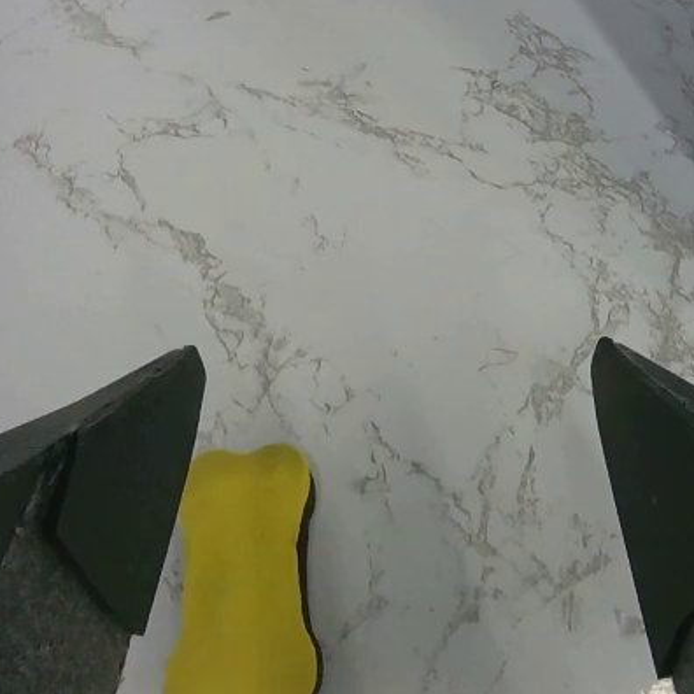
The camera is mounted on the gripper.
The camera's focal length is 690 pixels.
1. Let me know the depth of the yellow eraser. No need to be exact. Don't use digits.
eighteen centimetres
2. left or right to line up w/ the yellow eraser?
left
